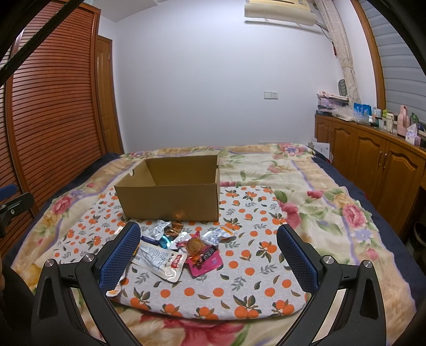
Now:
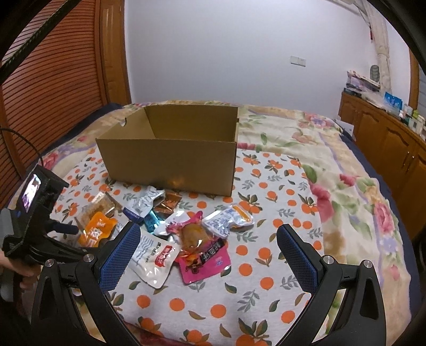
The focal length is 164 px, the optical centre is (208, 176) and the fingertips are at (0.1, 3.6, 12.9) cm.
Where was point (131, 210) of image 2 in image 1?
[148, 237]
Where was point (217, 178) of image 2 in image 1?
[207, 209]
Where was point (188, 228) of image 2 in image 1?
[191, 240]
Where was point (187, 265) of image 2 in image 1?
[193, 264]
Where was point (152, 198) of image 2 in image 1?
[162, 227]
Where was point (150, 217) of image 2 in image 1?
[163, 239]
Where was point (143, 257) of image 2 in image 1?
[162, 264]
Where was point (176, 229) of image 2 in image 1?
[183, 243]
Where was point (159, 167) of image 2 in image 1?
[165, 205]
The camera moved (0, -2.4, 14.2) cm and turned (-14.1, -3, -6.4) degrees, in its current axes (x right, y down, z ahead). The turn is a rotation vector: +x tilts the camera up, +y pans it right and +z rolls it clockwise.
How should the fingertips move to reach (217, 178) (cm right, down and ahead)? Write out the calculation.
Match in image 1: (207, 209)
Lens distortion: too large to triangulate
Depth ≈ 30.9 cm
Right of the camera = (x - centre x) * depth / focal length = (217 - 208) * 30.9 / 164 = 1.7 cm
Down from the camera = (y - centre y) * depth / focal length = (178 - 176) * 30.9 / 164 = 0.4 cm
From the fingertips = (right, down, depth) - fingertips = (1.7, 0.4, 30.9) - (0.1, 3.6, 12.9) = (1.6, -3.2, 18.0) cm
Between the fingers? no
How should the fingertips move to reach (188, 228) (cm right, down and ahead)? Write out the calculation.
Match in image 1: (191, 240)
Lens distortion: too large to triangulate
Depth ≈ 23.4 cm
Right of the camera ≈ -3.0 cm
Down from the camera ≈ 7.8 cm
From the fingertips = (right, down, depth) - fingertips = (-3.0, 7.8, 23.4) - (0.1, 3.6, 12.9) = (-3.1, 4.2, 10.5) cm
Between the fingers? no
